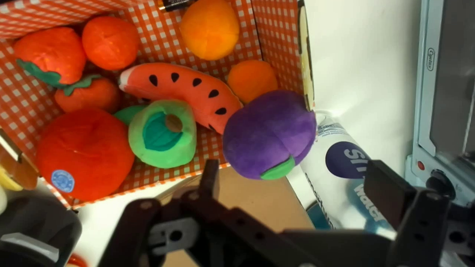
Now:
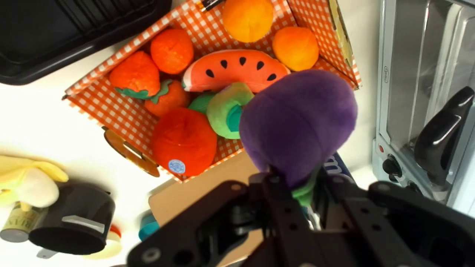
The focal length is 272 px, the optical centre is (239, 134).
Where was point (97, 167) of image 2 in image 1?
hidden
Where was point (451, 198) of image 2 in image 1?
out of view
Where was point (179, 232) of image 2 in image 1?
on the gripper
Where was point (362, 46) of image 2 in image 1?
[396, 30]
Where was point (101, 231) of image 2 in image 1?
[54, 259]
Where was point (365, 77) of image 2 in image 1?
[399, 73]
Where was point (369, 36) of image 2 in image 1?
[405, 17]
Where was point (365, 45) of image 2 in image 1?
[399, 29]
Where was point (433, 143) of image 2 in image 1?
out of view
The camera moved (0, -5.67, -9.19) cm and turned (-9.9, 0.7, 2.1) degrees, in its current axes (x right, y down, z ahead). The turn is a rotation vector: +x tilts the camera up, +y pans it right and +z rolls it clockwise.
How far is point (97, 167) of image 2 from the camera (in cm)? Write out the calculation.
In image 1: hidden, so can't triangulate
Depth by eye ≈ 46.5 cm
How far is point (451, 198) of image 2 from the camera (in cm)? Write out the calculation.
In image 1: out of view, so can't triangulate
Depth by eye ≈ 30.1 cm
